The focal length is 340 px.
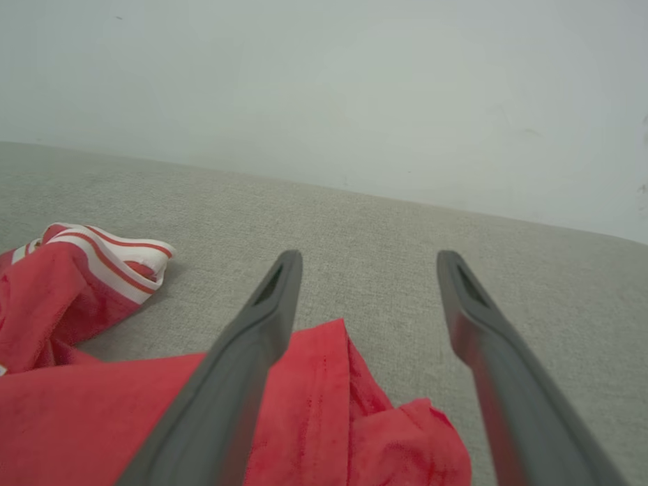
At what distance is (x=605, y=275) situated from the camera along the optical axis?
0.285 meters

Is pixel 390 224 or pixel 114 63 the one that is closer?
pixel 390 224

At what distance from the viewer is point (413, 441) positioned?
0.462ft

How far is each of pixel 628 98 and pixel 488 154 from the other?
195 mm

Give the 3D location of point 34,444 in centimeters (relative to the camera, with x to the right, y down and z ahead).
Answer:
(-11.2, 7.8, 13.9)

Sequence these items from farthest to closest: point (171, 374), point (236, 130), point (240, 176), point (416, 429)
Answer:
point (236, 130), point (240, 176), point (171, 374), point (416, 429)

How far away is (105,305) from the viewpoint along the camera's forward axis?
8.50 inches

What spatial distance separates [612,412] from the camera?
0.580ft

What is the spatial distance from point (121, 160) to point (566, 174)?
0.634 meters

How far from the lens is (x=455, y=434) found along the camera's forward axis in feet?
0.485

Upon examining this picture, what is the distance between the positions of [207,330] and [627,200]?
0.608m

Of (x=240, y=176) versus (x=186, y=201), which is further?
(x=240, y=176)

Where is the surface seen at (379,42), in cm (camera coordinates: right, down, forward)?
(7.6, -28.1, 46.5)

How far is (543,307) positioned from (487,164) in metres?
0.325

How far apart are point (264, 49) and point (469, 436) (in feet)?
1.791

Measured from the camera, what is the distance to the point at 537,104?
1.458 feet

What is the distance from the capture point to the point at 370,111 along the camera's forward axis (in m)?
0.517

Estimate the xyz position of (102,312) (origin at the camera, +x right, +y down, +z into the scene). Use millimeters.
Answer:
(-130, 41, 216)

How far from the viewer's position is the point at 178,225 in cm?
32.0

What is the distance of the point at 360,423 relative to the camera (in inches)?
6.12

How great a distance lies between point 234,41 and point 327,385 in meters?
0.532

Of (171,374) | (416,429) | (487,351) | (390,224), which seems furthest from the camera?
(390,224)

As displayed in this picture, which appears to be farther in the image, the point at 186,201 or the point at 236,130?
the point at 236,130
